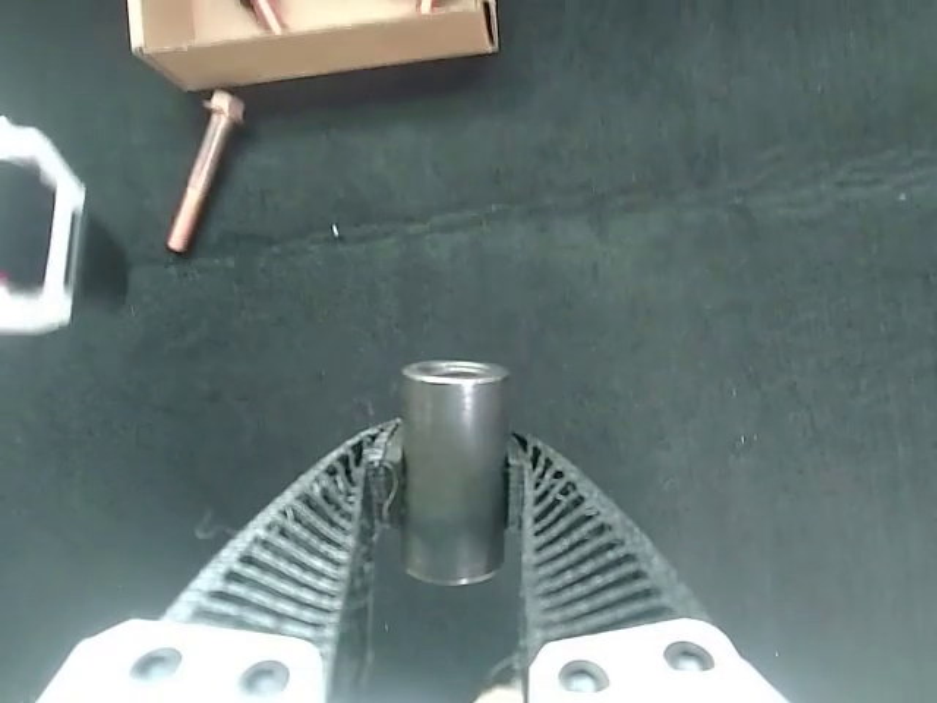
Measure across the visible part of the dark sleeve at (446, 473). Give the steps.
True size ≈ 1.9 cm
Opposite edges: (406, 473), (505, 473)
Size in pixels = 505 - 406 = 99 px
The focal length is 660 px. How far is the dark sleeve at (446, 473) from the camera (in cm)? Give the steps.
Distance from the camera = focal length · true size / size in pixels = 660 · 1.9 / 99 = 12.7 cm
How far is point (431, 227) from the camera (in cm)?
30.8
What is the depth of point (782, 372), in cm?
28.3
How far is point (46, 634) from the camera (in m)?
0.324
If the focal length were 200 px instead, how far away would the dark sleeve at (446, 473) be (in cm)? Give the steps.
Distance from the camera = focal length · true size / size in pixels = 200 · 1.9 / 99 = 3.8 cm
